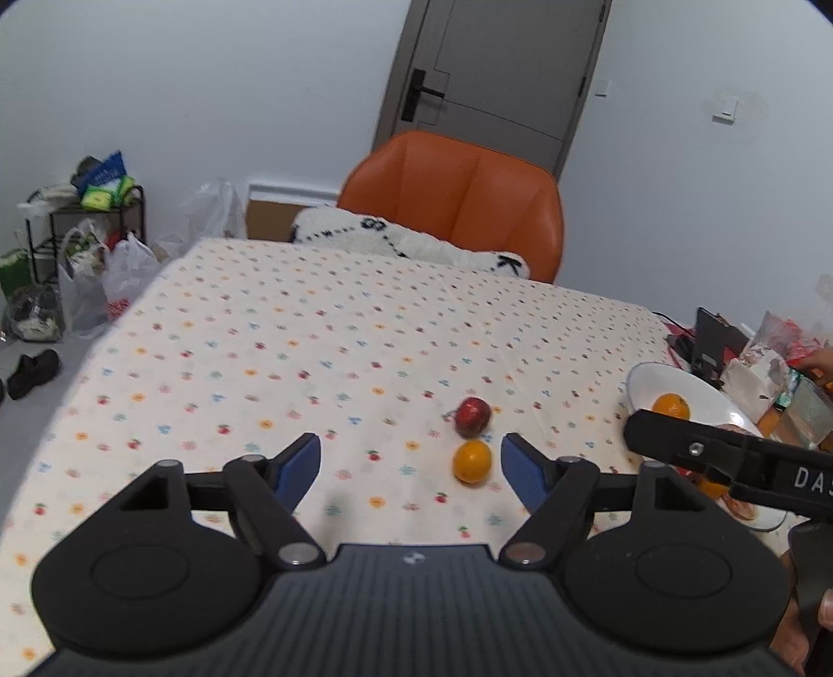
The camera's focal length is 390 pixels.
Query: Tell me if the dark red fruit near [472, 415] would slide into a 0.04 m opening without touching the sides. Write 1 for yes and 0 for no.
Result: 1
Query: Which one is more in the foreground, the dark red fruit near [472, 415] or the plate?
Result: The dark red fruit is the nearer one.
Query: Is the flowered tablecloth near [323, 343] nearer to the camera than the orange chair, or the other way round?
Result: Looks like the flowered tablecloth.
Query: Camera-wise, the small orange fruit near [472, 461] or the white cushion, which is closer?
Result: The closer one is the small orange fruit.
